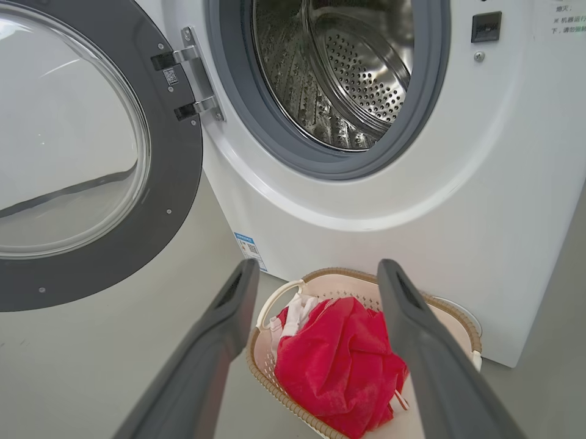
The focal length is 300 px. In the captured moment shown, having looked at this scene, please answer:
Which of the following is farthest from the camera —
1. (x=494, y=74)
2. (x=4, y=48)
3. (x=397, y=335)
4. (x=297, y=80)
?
(x=297, y=80)

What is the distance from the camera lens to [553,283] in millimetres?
557

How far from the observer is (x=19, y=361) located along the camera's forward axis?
2.460 feet

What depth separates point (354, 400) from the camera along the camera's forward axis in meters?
0.37

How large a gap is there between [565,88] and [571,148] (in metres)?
0.05

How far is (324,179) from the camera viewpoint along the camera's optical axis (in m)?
0.48

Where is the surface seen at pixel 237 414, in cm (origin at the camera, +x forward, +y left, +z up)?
(50.1, 9.7, -34.0)

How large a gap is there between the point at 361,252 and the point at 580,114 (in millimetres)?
318

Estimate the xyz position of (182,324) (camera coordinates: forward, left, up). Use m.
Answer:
(0.722, 0.267, -0.254)

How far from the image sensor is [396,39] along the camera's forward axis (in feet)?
2.15

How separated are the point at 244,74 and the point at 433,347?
0.53m

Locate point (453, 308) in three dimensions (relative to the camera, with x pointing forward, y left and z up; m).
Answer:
(0.409, -0.229, -0.128)

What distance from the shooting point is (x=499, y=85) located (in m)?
0.27

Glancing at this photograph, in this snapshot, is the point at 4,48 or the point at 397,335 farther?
the point at 4,48

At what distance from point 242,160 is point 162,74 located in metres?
0.18

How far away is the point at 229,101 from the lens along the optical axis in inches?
20.37

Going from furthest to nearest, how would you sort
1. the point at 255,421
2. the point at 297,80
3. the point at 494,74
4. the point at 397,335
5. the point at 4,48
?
the point at 297,80, the point at 255,421, the point at 4,48, the point at 494,74, the point at 397,335

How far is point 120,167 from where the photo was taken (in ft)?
1.56

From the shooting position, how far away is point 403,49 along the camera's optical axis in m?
0.65

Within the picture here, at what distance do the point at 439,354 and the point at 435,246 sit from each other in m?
0.36

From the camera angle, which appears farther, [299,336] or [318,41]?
[318,41]

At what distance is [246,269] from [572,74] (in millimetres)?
295

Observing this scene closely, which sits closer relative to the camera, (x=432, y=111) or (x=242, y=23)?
(x=432, y=111)
